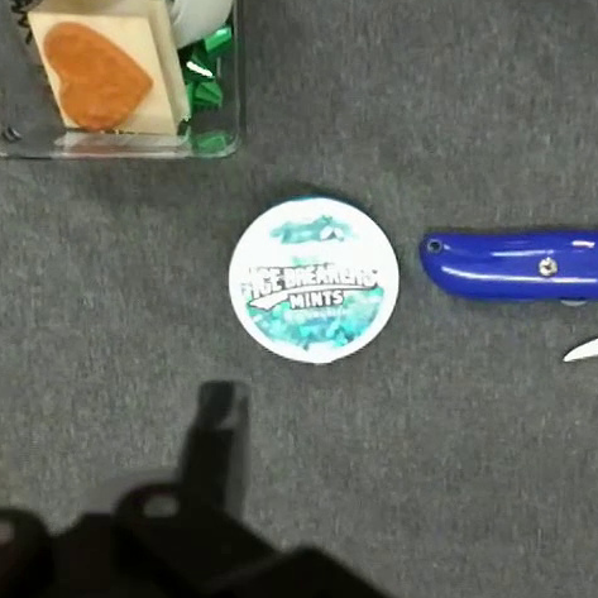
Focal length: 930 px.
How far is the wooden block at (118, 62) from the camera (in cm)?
36.9
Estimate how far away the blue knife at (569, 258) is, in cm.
43.8
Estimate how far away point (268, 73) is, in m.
0.416
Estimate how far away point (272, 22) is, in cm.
40.9
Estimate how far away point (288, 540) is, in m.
0.489
